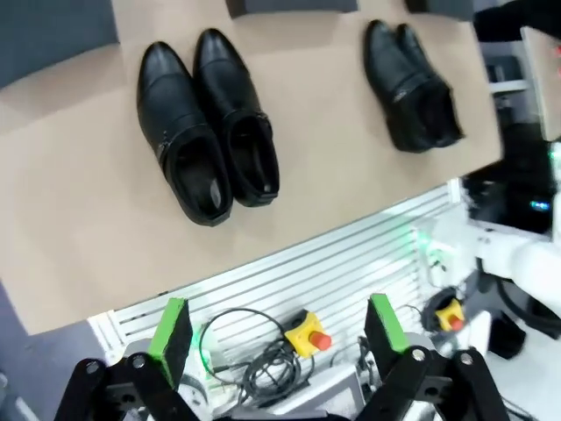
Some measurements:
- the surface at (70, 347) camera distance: 118.3 cm
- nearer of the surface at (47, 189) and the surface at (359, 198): the surface at (47, 189)
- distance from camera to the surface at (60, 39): 29.5 cm
